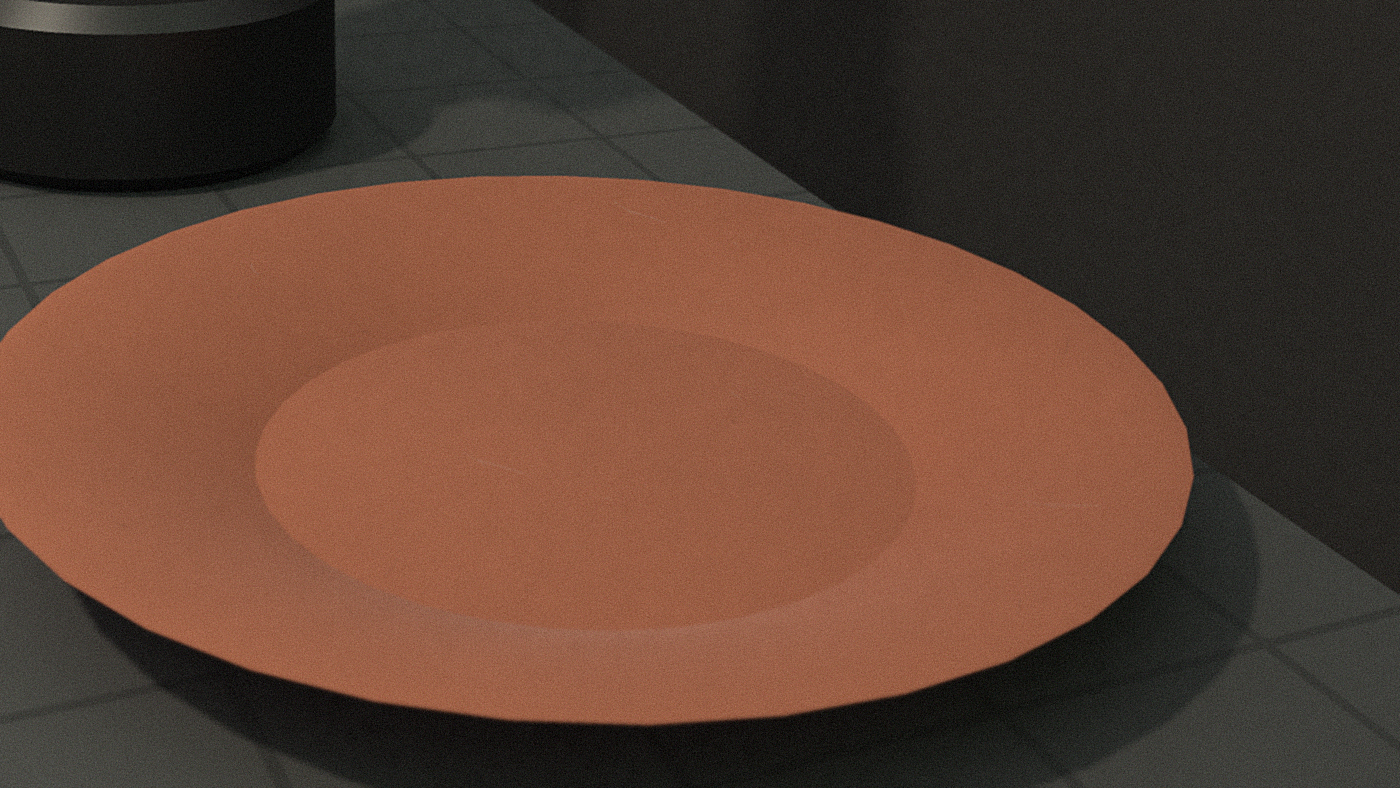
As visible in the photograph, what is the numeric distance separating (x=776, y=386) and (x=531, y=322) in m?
0.043

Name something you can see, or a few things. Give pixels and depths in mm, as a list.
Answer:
- plate (584,449): 290 mm

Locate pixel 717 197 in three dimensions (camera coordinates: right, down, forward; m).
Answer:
(0.003, -0.034, 0.352)

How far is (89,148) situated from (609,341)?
0.368ft

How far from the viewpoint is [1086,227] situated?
0.471 meters

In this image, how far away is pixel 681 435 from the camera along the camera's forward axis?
296 mm

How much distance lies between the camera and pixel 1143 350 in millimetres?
459

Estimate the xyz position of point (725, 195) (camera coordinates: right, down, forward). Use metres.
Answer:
(0.004, -0.034, 0.353)

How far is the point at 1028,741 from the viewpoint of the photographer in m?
0.240

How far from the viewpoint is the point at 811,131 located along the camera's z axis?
1.894 feet

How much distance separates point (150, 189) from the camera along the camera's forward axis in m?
0.379

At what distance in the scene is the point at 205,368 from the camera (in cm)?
29.4

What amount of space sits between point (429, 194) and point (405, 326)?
1.34 inches

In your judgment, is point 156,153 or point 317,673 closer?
point 317,673

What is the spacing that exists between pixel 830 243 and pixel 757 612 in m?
0.102

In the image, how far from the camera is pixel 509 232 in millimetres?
341

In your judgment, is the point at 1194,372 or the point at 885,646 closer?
the point at 885,646

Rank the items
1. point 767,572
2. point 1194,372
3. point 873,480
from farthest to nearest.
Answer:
1. point 1194,372
2. point 873,480
3. point 767,572
